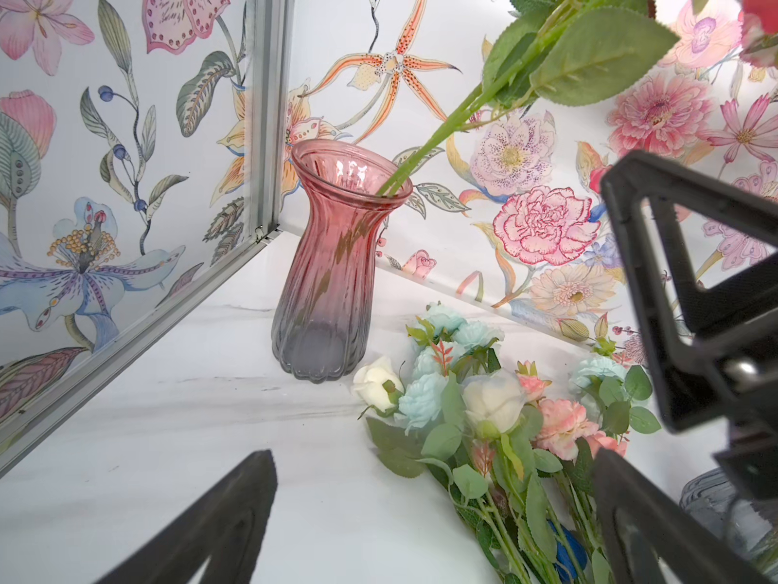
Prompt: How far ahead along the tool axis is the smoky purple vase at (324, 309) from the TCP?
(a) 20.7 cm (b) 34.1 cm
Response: a

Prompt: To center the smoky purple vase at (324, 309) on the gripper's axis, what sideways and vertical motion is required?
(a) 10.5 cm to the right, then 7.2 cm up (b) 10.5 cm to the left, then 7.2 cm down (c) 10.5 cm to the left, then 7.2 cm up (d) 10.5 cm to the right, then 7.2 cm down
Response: b

